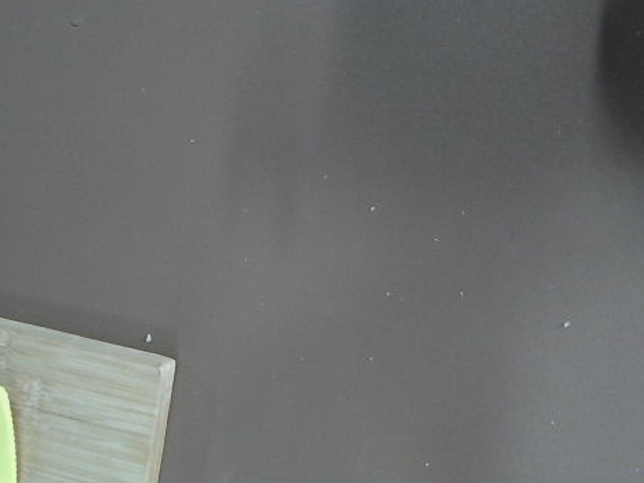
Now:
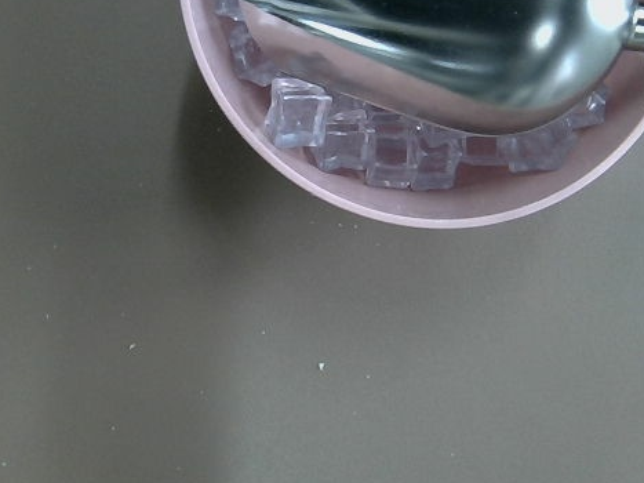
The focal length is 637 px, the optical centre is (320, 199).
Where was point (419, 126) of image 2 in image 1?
out of view
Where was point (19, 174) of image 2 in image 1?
[415, 133]
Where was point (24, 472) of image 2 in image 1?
[449, 472]
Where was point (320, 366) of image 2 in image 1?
out of view
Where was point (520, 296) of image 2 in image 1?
out of view
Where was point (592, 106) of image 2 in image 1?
out of view
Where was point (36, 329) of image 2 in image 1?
[449, 308]
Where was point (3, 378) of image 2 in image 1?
[416, 366]
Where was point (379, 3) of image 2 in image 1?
out of view
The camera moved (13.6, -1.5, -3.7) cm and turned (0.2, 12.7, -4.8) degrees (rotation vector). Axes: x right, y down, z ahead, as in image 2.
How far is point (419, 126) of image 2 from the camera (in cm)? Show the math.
In image 1: out of view, so can't triangulate
Depth by eye ~ 28.7 cm
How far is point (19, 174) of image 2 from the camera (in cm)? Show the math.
In image 1: (415, 133)
Lens distortion: small
Without the rotation = (415, 133) rotated by (-0.2, -12.7, 4.8) degrees = (278, 138)
Parallax in x = 278 - 19 = 259 px
Pixels from centre = 278 - 320 = -42 px
Depth = (focal length * move right - pixels from centre * move ahead) / parallax = (637 * 13.6 - (-42) * (-3.7)) / 259 = (8663.2 - 155.4) / 259 = 8507.8 / 259 = 32.8 cm
